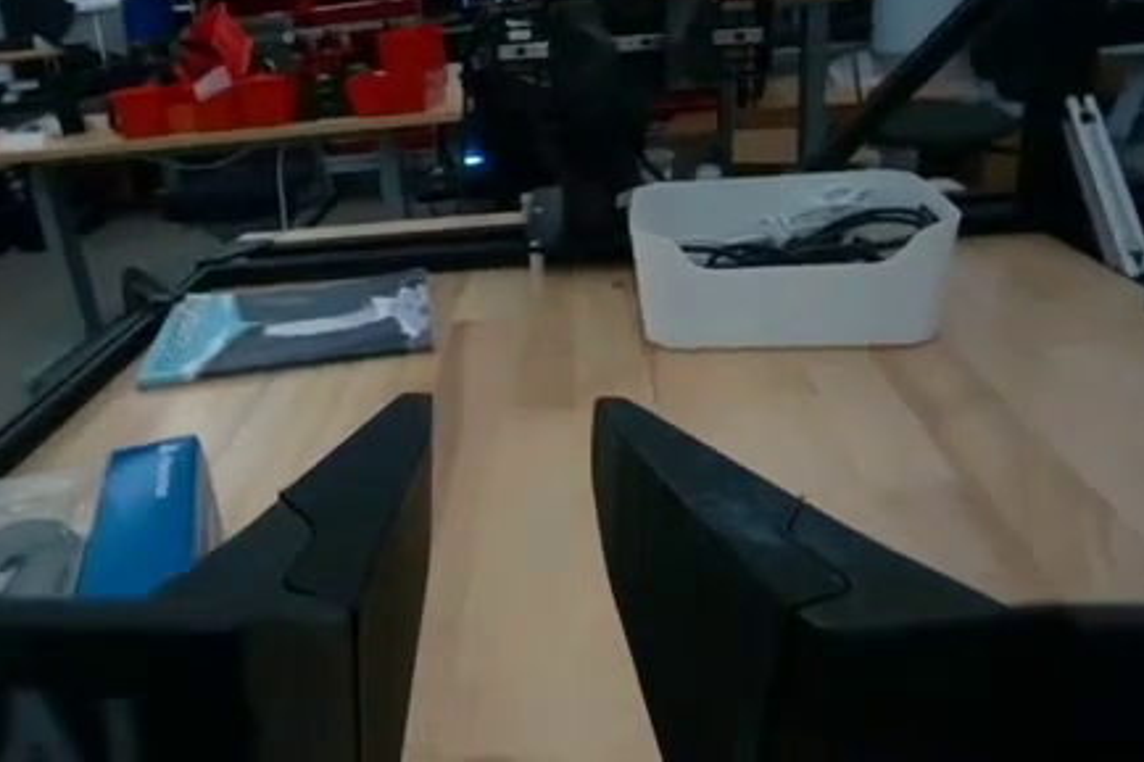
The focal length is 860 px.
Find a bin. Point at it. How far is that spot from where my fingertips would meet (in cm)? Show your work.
Where the fingertips would meet: pixel (528, 445), depth ~ 11.0 cm
Bin: pixel (789, 283), depth ~ 52.8 cm
Ahead = object depth - fingertip depth = 52.8 - 11.0 = 41.8 cm
Right of the fingertips ~ 20.1 cm
Down from the fingertips ~ -2.7 cm
Straight-line distance = sqrt(ahead**2 + right**2 + down**2) = sqrt(41.8**2 + 20.1**2 + (-2.7)**2) = 46.5 cm
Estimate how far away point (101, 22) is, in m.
5.02
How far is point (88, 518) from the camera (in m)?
0.35
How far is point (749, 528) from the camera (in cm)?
6.9
